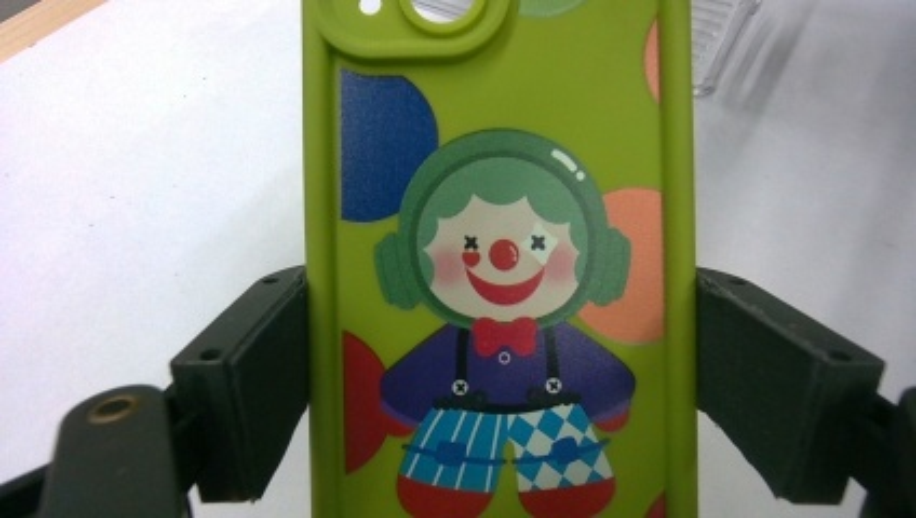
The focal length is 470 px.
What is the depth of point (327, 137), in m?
0.082
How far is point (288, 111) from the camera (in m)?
0.247
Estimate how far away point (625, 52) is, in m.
0.083
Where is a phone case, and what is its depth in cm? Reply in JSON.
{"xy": [500, 178], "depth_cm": 8.3}
